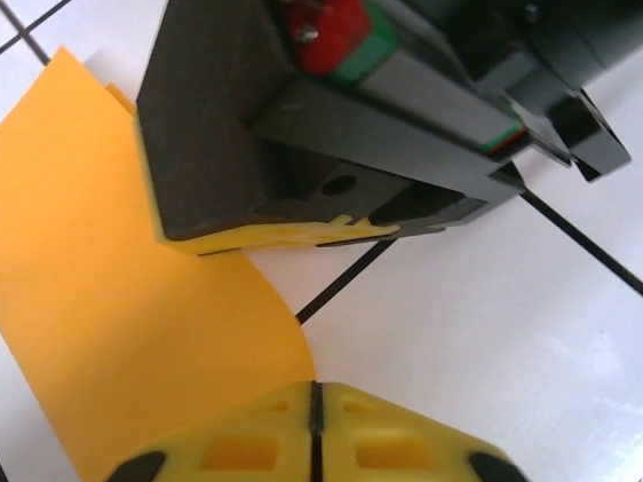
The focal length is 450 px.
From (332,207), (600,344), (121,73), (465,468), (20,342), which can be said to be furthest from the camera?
(121,73)

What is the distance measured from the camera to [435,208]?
100mm

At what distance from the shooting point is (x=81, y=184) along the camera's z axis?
0.603 ft

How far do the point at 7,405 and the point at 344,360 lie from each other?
0.123 m

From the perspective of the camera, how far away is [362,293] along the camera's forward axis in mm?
154

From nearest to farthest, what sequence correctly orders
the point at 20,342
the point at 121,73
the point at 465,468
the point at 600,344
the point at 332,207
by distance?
the point at 465,468 < the point at 332,207 < the point at 600,344 < the point at 20,342 < the point at 121,73

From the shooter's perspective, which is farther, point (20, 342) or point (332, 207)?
point (20, 342)

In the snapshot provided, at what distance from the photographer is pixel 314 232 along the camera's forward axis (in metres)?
0.100

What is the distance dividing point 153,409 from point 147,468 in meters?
0.100

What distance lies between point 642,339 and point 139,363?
0.533 feet

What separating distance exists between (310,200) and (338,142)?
0.071ft

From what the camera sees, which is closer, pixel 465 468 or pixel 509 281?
pixel 465 468

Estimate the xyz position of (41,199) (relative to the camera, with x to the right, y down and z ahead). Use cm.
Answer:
(-11.7, -1.7, 18.5)

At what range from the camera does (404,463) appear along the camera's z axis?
74mm

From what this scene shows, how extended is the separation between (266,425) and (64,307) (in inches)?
5.15

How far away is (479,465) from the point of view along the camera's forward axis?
0.062 meters

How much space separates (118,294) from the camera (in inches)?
6.56

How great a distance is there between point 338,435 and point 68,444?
0.128 m

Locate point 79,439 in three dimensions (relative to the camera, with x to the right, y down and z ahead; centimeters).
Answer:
(-8.3, 6.8, 15.2)

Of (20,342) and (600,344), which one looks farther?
(20,342)

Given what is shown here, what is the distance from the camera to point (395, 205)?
102 mm

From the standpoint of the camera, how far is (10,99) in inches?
8.10

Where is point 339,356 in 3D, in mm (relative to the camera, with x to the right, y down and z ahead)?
(6, 38, 148)
